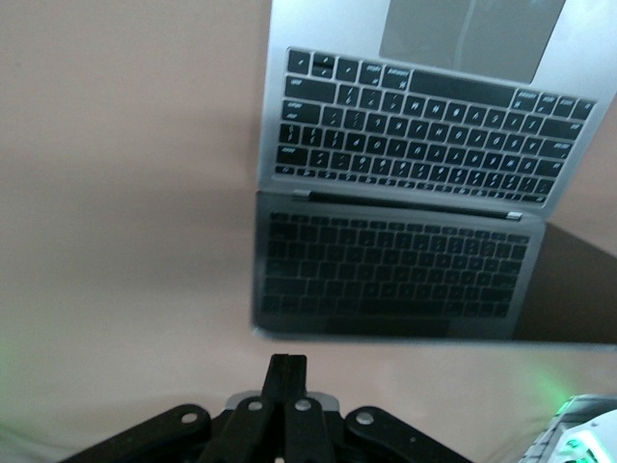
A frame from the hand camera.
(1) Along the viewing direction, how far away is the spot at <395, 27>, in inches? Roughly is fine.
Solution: Approximately 11 in.
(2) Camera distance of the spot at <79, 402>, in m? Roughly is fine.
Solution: Approximately 0.45 m.
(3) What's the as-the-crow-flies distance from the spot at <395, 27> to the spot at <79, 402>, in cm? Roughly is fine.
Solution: Approximately 52 cm.
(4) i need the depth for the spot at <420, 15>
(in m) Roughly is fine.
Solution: Approximately 0.28 m.
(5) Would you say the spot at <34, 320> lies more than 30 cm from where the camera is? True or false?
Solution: True.
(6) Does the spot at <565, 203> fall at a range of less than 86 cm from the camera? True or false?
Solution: True.
